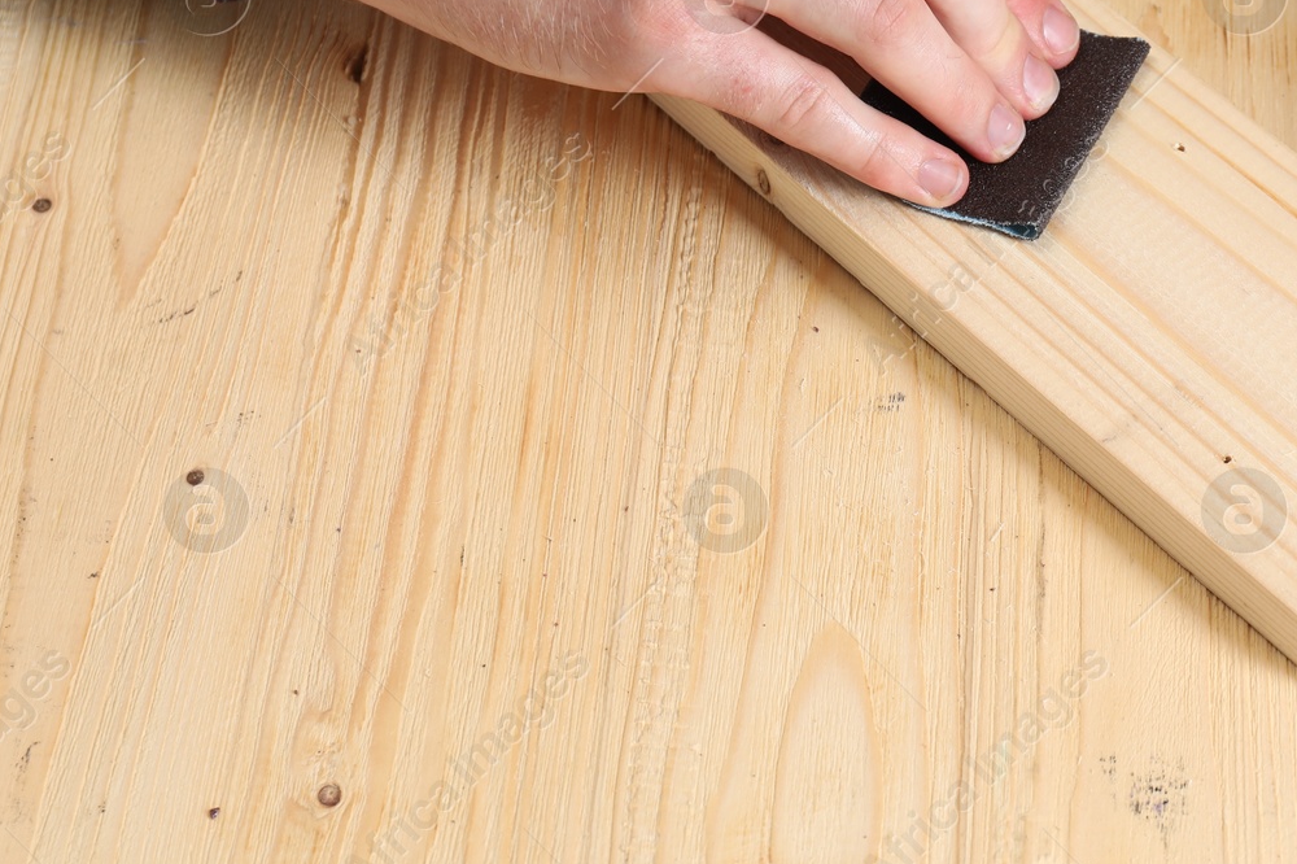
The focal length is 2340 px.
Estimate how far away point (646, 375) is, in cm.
70.4
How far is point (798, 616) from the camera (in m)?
0.66
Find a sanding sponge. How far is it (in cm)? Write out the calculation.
Position in the image: (1043, 144)
Edges: (930, 213), (1151, 51)
Span in pixels = √((1151 − 930)² + (213 − 51)²) = 274 px
Physical span ≈ 8.1 cm
Depth = focal length × physical span / span in pixels = 2340 × 8.1 / 274 = 69.2 cm
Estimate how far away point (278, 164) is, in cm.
74.6
